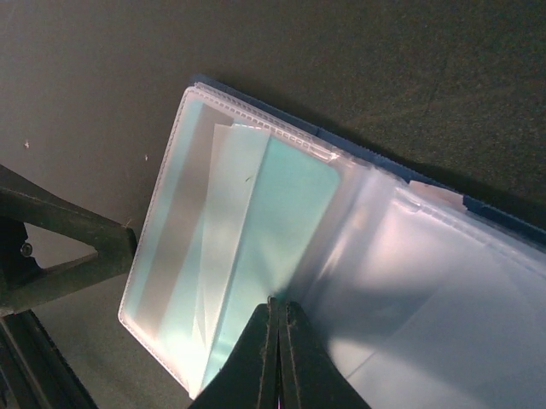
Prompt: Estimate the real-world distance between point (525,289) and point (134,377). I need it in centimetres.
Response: 15.9 cm

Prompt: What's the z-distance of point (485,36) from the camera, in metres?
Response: 0.071 m

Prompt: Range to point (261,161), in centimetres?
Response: 9.6 cm

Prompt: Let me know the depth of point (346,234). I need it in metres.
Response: 0.085 m

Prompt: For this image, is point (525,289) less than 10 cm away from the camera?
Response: yes

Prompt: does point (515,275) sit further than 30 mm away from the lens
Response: yes

